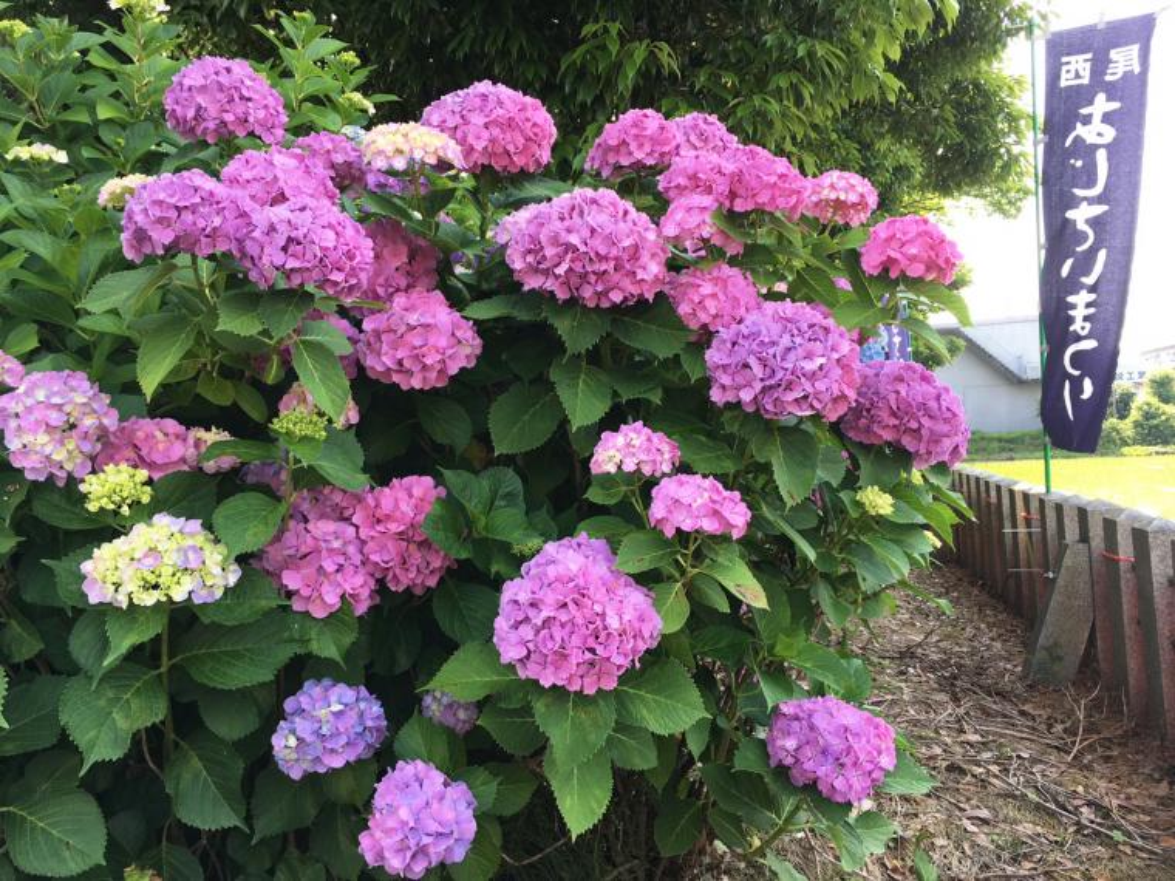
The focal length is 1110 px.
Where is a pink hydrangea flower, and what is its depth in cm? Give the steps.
Pixel: (586, 249)
Edges: (498, 234), (664, 263)
Size in pixels = √((664 − 498)² + (263 − 234)²) = 169 px
Real size ≈ 17.1 cm
Depth = focal length × real size ÷ size in pixels = 1110 × 17.1 ÷ 169 = 112.3 cm
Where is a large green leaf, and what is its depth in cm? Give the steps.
Pixel: (237, 651)
Edges: (172, 662), (296, 642)
Size in pixels = √((296 − 172)² + (662 − 642)²) = 126 px
Real size ≈ 11.9 cm
Depth = focal length × real size ÷ size in pixels = 1110 × 11.9 ÷ 126 = 104.8 cm
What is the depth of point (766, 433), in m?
1.136
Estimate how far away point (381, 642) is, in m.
1.156
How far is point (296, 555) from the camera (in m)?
1.089
